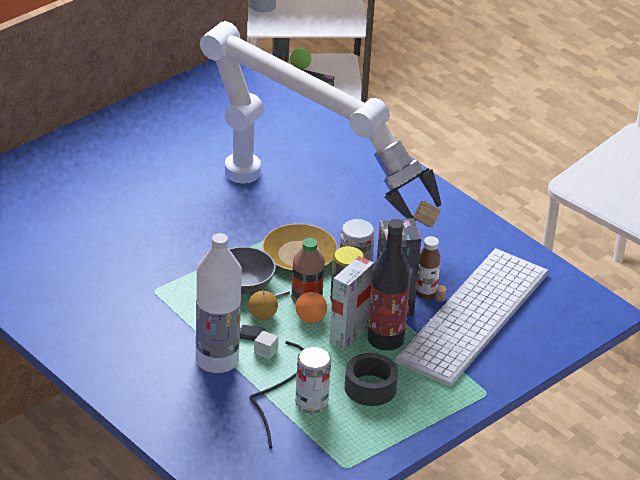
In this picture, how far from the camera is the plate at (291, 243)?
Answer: 460 cm
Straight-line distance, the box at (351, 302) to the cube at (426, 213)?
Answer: 35 cm
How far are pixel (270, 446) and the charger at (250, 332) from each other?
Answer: 32 cm
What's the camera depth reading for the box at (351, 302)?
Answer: 428 cm
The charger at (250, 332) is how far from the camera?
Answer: 435 cm
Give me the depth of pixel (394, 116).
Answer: 641 cm
